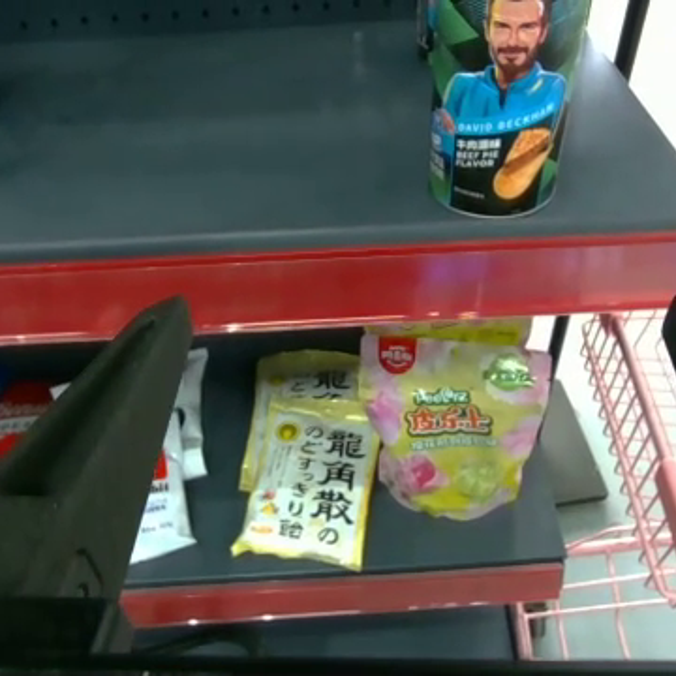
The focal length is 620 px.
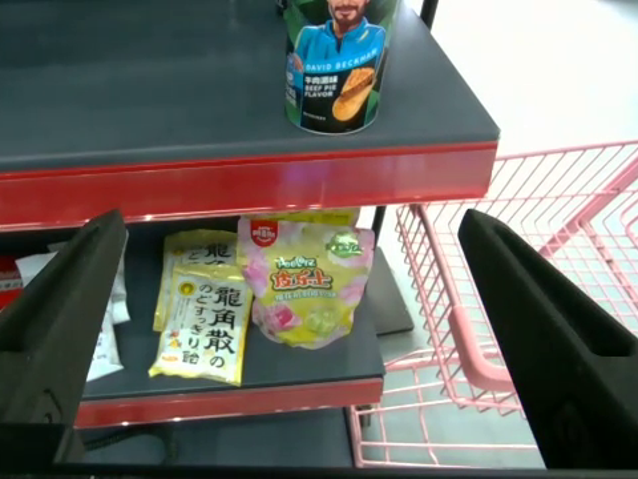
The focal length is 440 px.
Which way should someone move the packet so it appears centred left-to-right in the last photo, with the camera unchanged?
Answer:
Right
